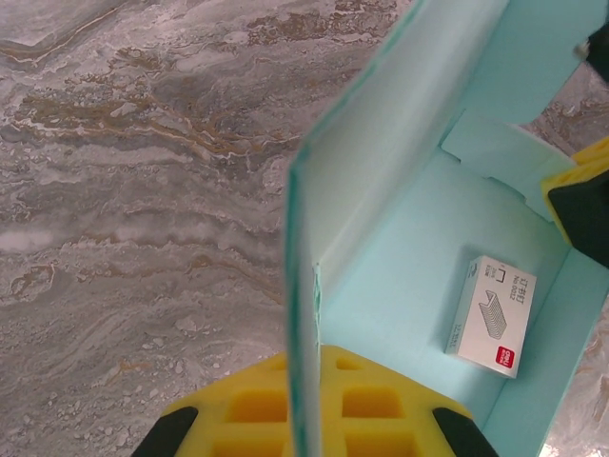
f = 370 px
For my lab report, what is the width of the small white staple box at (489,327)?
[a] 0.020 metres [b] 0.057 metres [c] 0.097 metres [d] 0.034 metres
[d] 0.034 metres
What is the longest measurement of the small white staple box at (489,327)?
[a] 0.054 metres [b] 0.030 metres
[a] 0.054 metres
